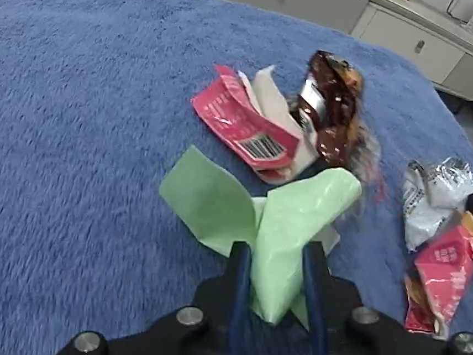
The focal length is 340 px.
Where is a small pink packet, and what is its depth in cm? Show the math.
Pixel: (222, 105)
Opposite edges: (225, 143), (257, 110)
Size in pixels = √((257 - 225)² + (143 - 110)²) = 46 px
Real size ≈ 2.6 cm
Distance from the camera = focal length × real size / size in pixels = 340 × 2.6 / 46 = 19.2 cm
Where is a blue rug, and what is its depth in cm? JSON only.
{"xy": [10, 147], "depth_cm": 14.2}
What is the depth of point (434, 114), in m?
0.355
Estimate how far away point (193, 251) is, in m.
0.152
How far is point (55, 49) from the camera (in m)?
0.198
